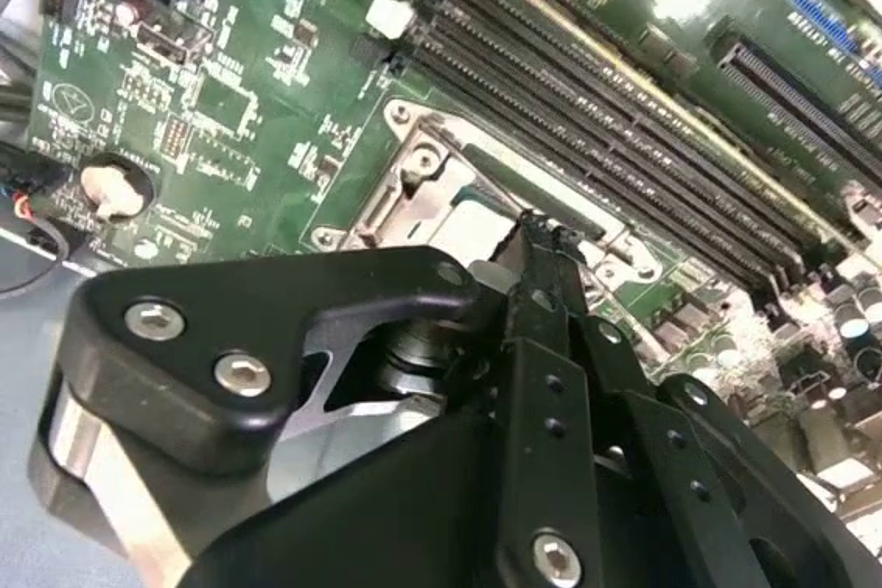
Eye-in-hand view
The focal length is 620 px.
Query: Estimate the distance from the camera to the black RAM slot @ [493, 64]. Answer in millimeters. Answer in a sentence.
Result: From where the picture was taken, the black RAM slot @ [493, 64] is about 162 mm away.
